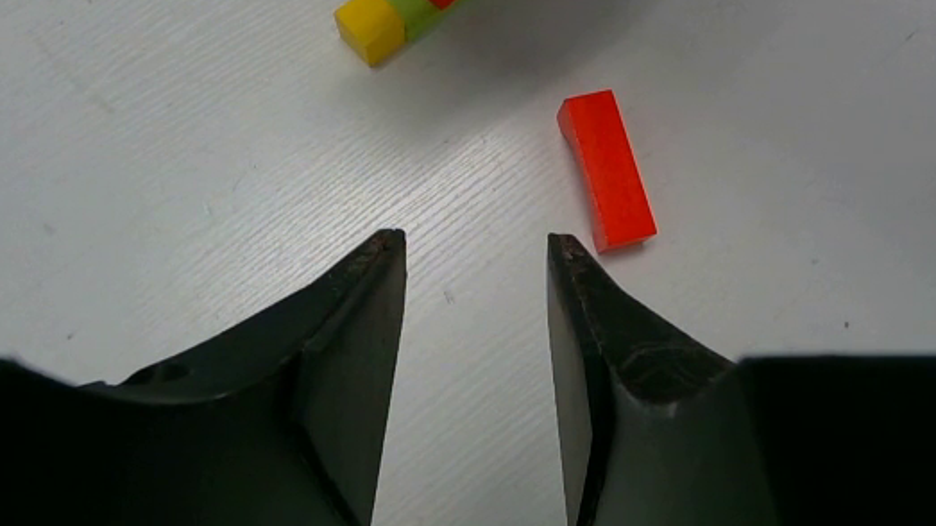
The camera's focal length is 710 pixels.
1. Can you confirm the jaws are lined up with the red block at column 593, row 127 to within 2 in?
No.
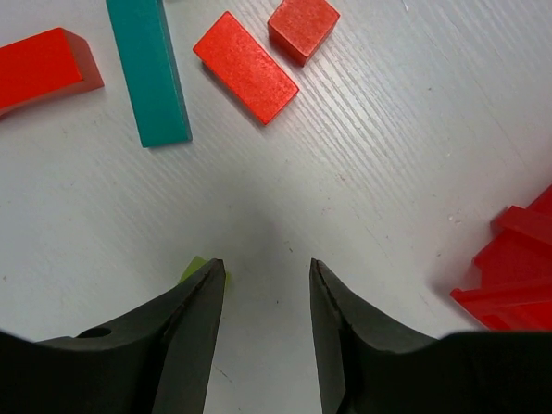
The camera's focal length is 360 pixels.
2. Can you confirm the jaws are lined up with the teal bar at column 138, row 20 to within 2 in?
No.
